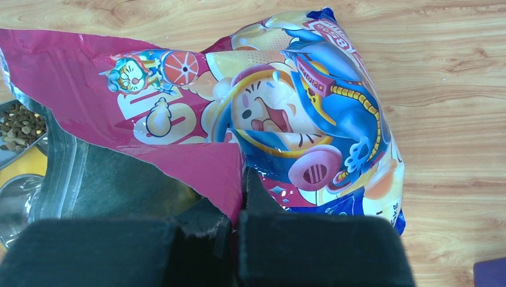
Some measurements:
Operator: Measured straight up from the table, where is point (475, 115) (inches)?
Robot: 0.0 in
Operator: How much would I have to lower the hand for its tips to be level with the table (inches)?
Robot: 9.6 in
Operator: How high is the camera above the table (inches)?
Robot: 15.4 in
